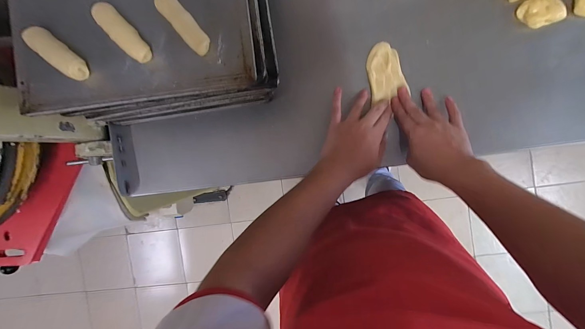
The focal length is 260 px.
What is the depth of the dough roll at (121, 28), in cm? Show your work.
Opposite edges: (93, 3), (149, 61)
Physical span ≈ 10.4 cm
Span in pixels = √((149 - 93)² + (61 - 3)²) = 81 px
Depth = focal length × physical span / span in pixels = 260 × 10.4 / 81 = 33.4 cm
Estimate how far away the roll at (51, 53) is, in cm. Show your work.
Opposite edges: (25, 28), (87, 79)
Physical span ≈ 10.6 cm
Span in pixels = √((87 - 25)² + (79 - 28)²) = 80 px
Depth = focal length × physical span / span in pixels = 260 × 10.6 / 80 = 34.5 cm
